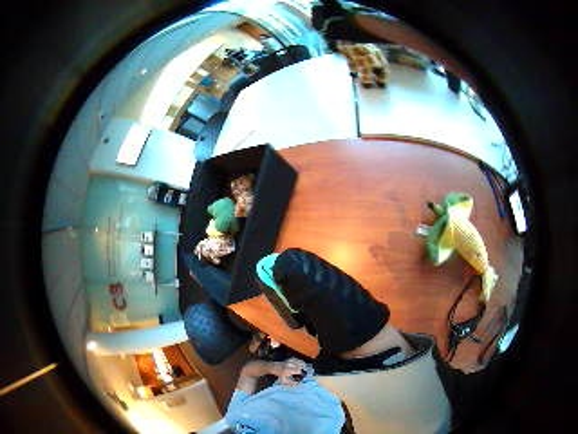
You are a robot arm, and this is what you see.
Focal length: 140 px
Depth check: is the spot at pixel <262, 301> in front of the spot at pixel <392, 286> from the camera's point of view? Write 1 for yes and 0 for no.
Answer:
0
Answer this for the image: the spot at pixel <315, 167> closer to the camera than the spot at pixel <380, 188>? Write 1 for yes and 0 for no.
Answer:
0
In this photo, does the spot at pixel <302, 237> lie less than 17cm from the point the shot was taken from? Write 1 for yes and 0 for no.
Answer:
0
What depth does the camera see the spot at pixel <347, 257> at? Answer in a sentence.
Answer:
The spot at pixel <347, 257> sits about 29.0cm away.
Find the depth of the spot at pixel <385, 152>. Answer in a sentence.
Answer:
I'd estimate 23.7cm.
